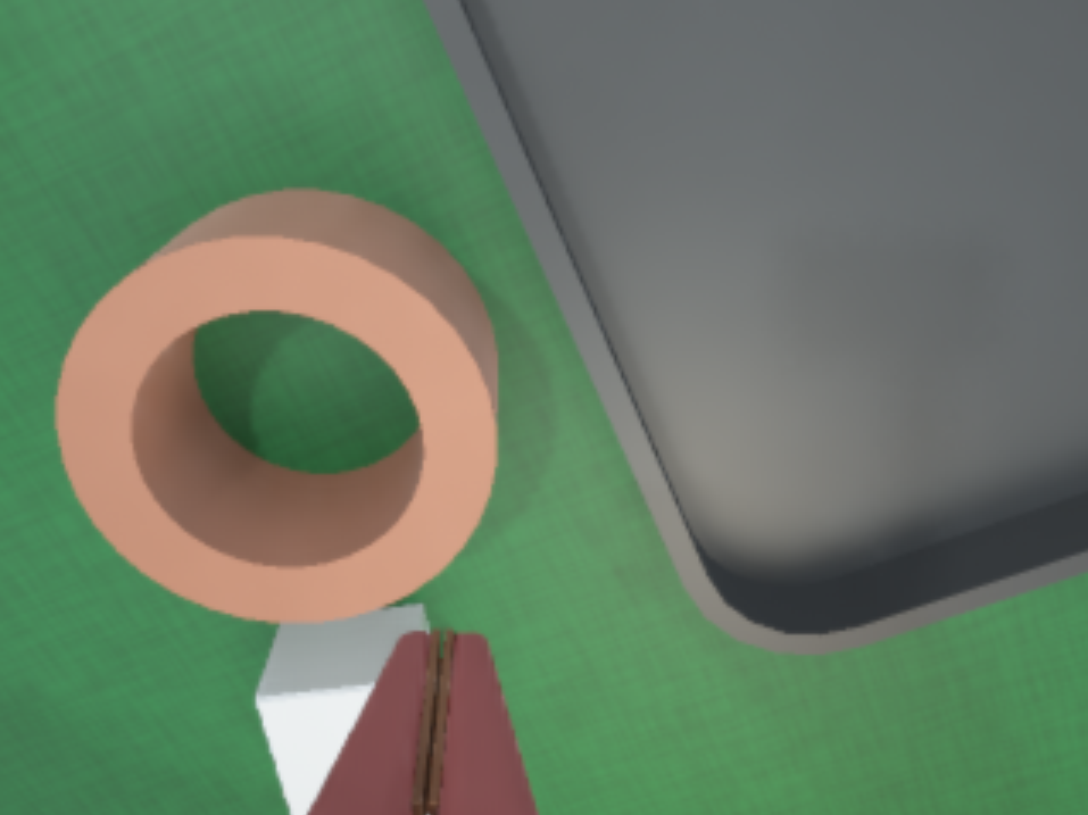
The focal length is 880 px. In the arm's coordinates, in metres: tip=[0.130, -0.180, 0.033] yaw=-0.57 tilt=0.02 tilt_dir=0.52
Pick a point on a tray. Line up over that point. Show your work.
Tray: at (912, 76)
Where the gripper would land: (467, 376)
Error right in the picture ≈ 0.121 m
Error up in the picture ≈ 0.069 m
Picture right, in the arm's axes = (cos(yaw), sin(yaw)) = (cos(-0.57), sin(-0.57)) = (0.842, -0.540)
Picture up, in the arm's axes = (-sin(yaw), cos(yaw)) = (0.540, 0.842)
Move = error right × picture right + error up × picture up = 0.121 × (0.842, -0.540) + 0.069 × (0.540, 0.842) = (0.139, -0.007) m
Goal = tip + move = (0.130, -0.180) + (0.139, -0.007) = (0.269, -0.187) m
Length of the move = √(0.139² + (-0.007)²) = 0.139 m
Lined up before the move (within 0.02 m)? 0.139 ≥ 0.02, so no
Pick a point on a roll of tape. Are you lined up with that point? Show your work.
Roll of tape: at (240, 499)
Where the gripper would land: (467, 376)
Error right in the picture ≈ -0.069 m
Error up in the picture ≈ -0.052 m
Picture right, in the arm's axes = (cos(yaw), sin(yaw)) = (cos(-0.57), sin(-0.57)) = (0.842, -0.540)
Picture up, in the arm's axes = (-sin(yaw), cos(yaw)) = (0.540, 0.842)
Move = error right × picture right + error up × picture up = -0.069 × (0.842, -0.540) + (-0.052) × (0.540, 0.842) = (-0.086, -0.007) m
Goal = tip + move = (0.130, -0.180) + (-0.086, -0.007) = (0.044, -0.187) m
Length of the move = √((-0.086)² + (-0.007)²) = 0.086 m
Lined up (within 0.02 m)? 0.086 ≥ 0.02, so no
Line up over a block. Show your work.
Block: at (325, 693)
Where the gripper would land: (467, 376)
Error right in the picture ≈ -0.045 m
Error up in the picture ≈ -0.113 m
Picture right, in the arm's axes = (cos(yaw), sin(yaw)) = (cos(-0.57), sin(-0.57)) = (0.842, -0.540)
Picture up, in the arm's axes = (-sin(yaw), cos(yaw)) = (0.540, 0.842)
Move = error right × picture right + error up × picture up = -0.045 × (0.842, -0.540) + (-0.113) × (0.540, 0.842) = (-0.099, -0.071) m
Goal = tip + move = (0.130, -0.180) + (-0.099, -0.071) = (0.031, -0.251) m
Length of the move = √((-0.099)² + (-0.071)²) = 0.122 m
Lined up before the move (within 0.02 m)? 0.122 ≥ 0.02, so no
